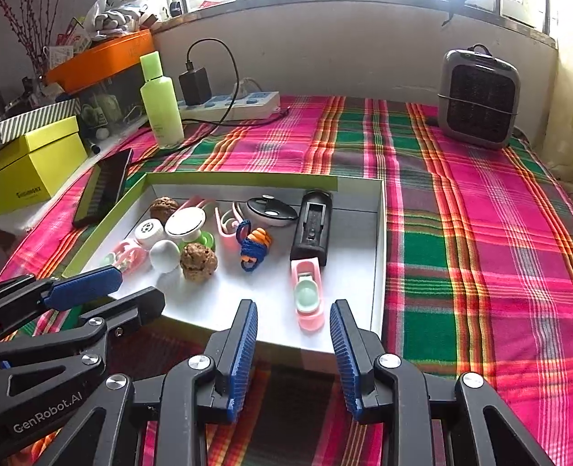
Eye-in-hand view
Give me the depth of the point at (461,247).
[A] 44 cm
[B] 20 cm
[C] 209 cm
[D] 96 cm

[B]

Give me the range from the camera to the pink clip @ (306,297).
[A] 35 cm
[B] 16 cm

[B]

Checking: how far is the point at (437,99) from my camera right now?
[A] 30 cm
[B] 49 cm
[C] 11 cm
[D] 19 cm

[B]

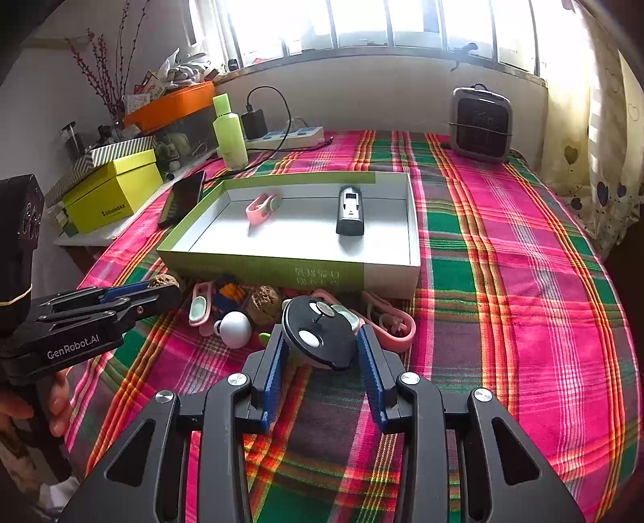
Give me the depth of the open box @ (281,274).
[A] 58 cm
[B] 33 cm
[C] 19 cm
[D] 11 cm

[C]

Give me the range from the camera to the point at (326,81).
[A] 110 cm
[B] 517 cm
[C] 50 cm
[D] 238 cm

[C]

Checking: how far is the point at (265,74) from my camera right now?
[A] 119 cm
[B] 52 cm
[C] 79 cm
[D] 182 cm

[B]

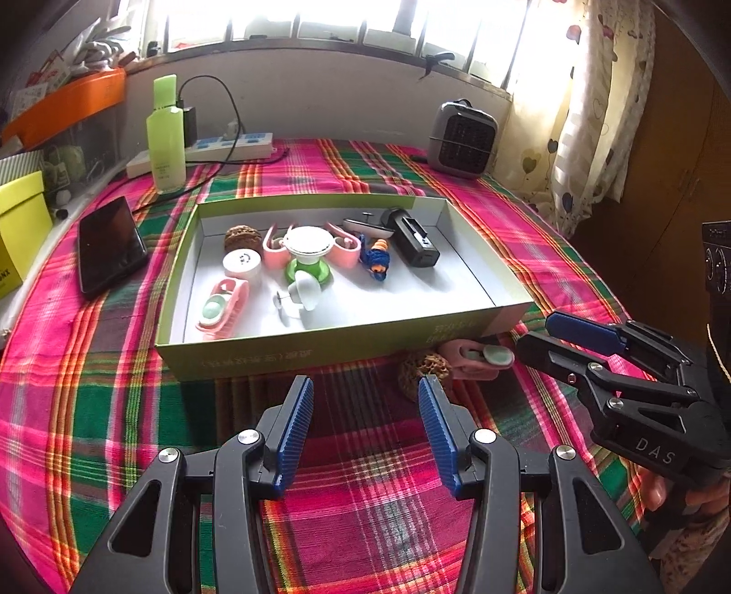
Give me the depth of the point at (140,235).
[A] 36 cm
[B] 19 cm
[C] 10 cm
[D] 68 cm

[B]

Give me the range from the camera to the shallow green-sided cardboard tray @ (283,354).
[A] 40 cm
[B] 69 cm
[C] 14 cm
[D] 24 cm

[C]

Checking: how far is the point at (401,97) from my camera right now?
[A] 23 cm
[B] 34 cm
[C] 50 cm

[C]

